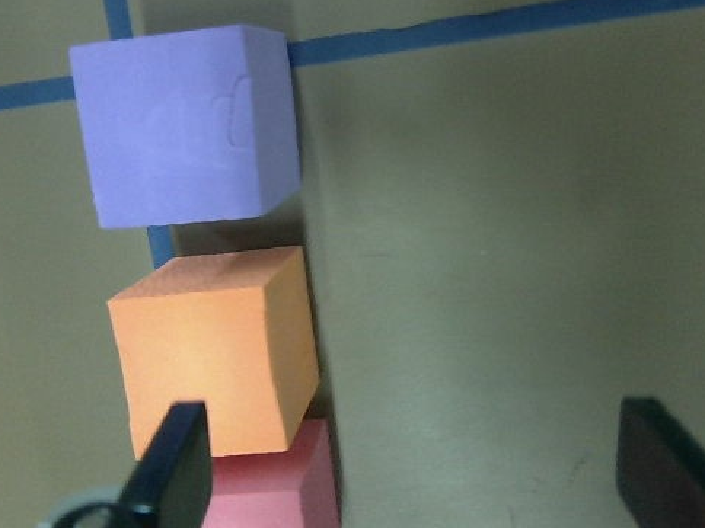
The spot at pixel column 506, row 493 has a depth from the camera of 300 mm.
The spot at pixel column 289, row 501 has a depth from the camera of 249 mm.
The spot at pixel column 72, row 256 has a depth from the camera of 294 mm.
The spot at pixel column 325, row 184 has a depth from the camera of 271 mm.
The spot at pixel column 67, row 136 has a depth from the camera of 279 mm.
